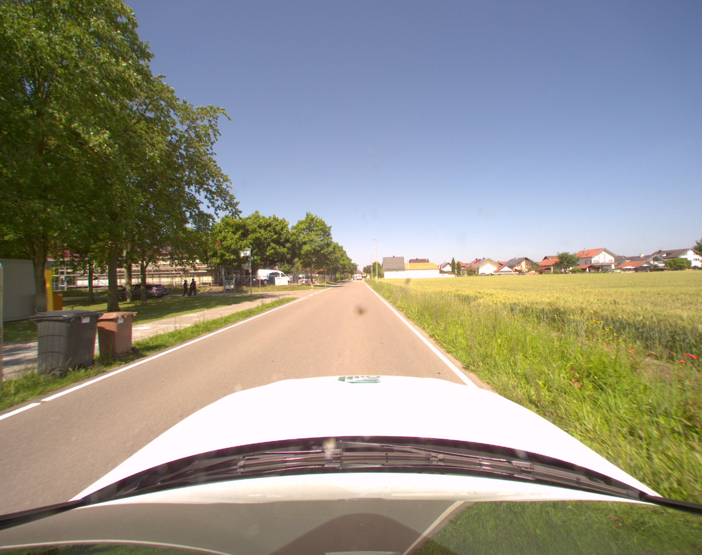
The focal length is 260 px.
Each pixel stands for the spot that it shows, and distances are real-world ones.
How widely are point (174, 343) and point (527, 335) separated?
24.8ft

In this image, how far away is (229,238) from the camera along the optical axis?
3088cm

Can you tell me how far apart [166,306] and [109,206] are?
8.20 meters

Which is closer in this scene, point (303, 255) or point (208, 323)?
point (208, 323)

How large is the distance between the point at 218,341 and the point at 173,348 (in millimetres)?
916

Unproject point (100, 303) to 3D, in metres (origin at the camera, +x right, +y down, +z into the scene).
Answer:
(-19.74, 2.12, 20.29)

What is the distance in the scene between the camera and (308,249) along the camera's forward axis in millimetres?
34956

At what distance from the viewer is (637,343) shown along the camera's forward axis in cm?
411

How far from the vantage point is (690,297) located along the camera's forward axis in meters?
8.58

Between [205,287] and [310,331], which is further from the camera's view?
[205,287]

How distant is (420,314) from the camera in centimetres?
883

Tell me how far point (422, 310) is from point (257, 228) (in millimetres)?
28319

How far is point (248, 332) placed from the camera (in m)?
7.37

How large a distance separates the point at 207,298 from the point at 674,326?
25828 mm

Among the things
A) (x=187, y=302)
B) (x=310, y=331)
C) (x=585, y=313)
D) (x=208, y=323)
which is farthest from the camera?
(x=187, y=302)

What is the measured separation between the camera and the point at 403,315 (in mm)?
10085

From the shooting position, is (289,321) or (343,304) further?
(343,304)

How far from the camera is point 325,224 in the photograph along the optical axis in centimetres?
3815

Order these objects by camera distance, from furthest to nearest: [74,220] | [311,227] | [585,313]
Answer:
1. [311,227]
2. [74,220]
3. [585,313]

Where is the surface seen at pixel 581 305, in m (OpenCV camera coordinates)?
(5.93, 0.78, 6.92)

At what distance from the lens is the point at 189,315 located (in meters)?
11.3

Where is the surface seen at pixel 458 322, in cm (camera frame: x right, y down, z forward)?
(222, 98, 566)

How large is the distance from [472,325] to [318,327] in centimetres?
454
